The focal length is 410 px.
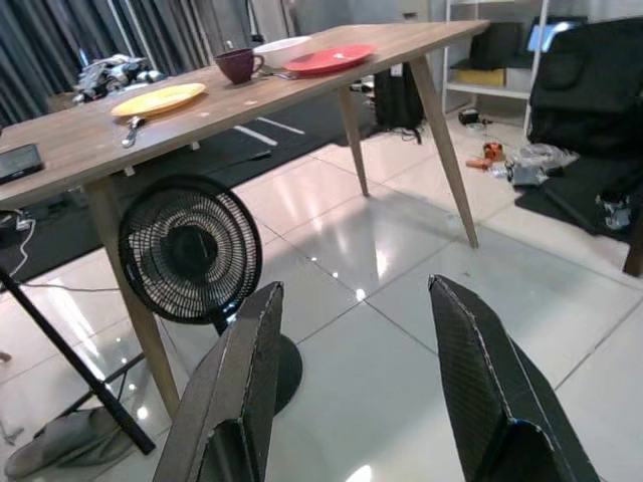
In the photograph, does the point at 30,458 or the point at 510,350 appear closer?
the point at 510,350

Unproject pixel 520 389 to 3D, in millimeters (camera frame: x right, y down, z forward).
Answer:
(33, 25, 69)

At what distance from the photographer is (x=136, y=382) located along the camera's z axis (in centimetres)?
117.7

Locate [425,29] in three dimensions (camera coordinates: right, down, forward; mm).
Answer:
(251, -532, 1028)

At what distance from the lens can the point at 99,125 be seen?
2.865 ft

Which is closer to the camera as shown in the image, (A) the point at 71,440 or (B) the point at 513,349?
(B) the point at 513,349

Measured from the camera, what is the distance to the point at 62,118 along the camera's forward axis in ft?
3.34

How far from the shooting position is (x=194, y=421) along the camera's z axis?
0.224 ft

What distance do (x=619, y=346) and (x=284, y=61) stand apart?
1030 millimetres

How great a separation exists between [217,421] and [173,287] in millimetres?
784

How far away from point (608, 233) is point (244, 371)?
1.49 m

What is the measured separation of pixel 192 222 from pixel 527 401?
2.735 ft

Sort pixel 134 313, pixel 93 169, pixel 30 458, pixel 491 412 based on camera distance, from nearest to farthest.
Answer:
pixel 491 412, pixel 93 169, pixel 134 313, pixel 30 458

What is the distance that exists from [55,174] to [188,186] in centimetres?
24.9

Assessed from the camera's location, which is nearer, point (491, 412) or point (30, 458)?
point (491, 412)

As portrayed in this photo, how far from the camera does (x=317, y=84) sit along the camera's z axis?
0.78 metres

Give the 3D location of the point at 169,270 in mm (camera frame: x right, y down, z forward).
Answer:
(-302, 56, 798)

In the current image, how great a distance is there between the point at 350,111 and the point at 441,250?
0.58 m

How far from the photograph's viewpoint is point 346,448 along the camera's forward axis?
2.894 ft

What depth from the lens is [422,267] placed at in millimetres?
1320

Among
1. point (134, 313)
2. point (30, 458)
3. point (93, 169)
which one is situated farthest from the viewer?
point (30, 458)

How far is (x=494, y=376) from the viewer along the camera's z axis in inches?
2.85

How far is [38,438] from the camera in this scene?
1.01m
